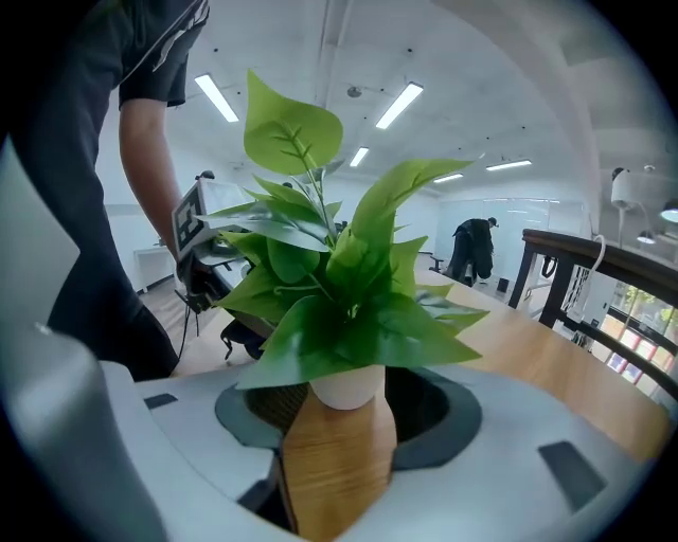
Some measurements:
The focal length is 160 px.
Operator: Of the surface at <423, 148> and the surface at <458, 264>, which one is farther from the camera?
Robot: the surface at <423, 148>
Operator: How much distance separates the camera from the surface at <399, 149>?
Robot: around 3.6 m
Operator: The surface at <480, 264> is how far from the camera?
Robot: around 1.5 m
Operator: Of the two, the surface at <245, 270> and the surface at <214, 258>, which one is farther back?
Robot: the surface at <245, 270>
